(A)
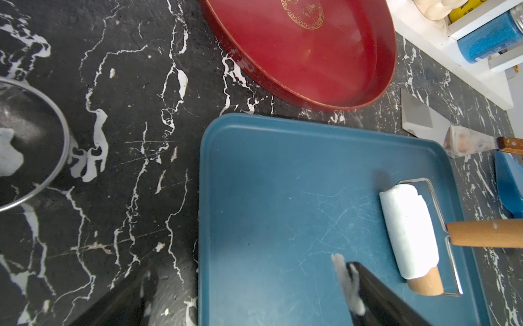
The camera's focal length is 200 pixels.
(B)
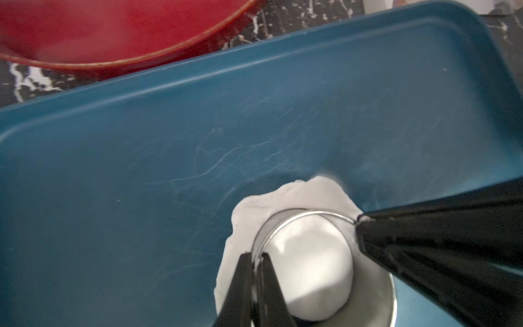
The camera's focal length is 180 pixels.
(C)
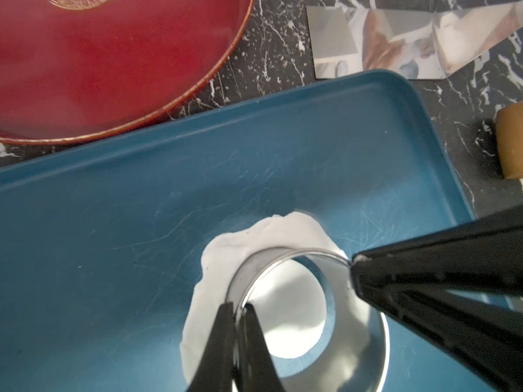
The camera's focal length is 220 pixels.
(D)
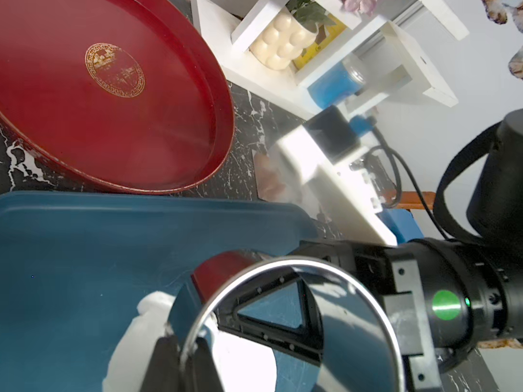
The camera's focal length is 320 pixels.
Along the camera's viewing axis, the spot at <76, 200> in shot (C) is 5.6 inches out.
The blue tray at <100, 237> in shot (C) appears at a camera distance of 5.7 inches.
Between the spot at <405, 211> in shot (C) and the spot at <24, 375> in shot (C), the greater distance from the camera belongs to the spot at <405, 211> in shot (C).
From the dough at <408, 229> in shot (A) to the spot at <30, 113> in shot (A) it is 13.8 inches.
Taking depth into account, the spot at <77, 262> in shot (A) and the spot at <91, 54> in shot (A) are 5.8 inches apart.
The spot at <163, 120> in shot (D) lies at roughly 13.6 inches from the camera.
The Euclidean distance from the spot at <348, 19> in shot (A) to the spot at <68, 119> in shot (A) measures 14.4 inches.
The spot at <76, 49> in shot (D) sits 11.6 inches from the camera.
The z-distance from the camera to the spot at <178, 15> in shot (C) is 7.1 inches.
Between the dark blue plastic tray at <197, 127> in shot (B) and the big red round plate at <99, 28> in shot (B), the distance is 4.1 inches.
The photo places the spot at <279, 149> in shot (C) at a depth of 7.1 inches.
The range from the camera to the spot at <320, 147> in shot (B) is 5.0 inches.
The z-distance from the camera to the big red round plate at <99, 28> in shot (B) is 5.3 inches.
